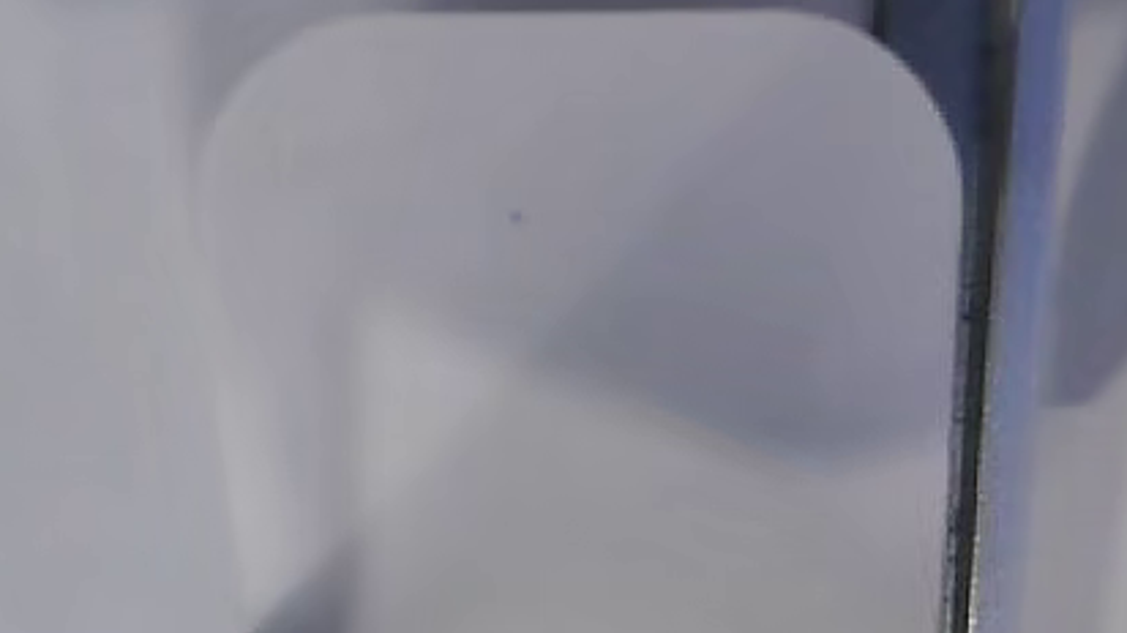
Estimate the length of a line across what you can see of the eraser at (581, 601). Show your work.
True size ≈ 5.9 cm
Opposite edges: (249, 601), (940, 601)
Size in pixels = 940 − 249 = 691 px
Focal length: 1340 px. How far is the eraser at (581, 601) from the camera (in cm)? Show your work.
Distance = focal length × true size / size in pixels = 1340 × 5.9 / 691 = 11.4 cm
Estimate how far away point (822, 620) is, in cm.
11.5
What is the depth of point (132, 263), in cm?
14.3
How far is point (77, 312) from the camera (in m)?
0.145
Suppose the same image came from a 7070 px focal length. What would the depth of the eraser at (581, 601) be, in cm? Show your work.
Distance = focal length × true size / size in pixels = 7070 × 5.9 / 691 = 60.4 cm
